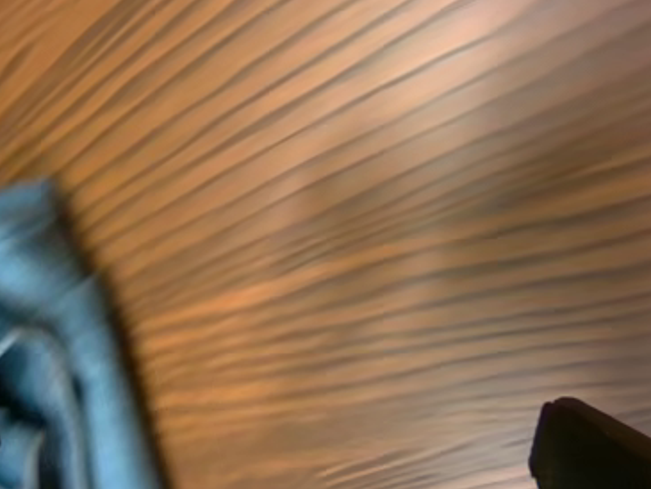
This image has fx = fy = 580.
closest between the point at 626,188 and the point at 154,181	The point at 626,188.
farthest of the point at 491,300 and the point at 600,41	The point at 491,300.
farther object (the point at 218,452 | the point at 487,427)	The point at 218,452.
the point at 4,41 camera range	21.5 centimetres.
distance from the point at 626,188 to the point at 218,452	17.5 centimetres.
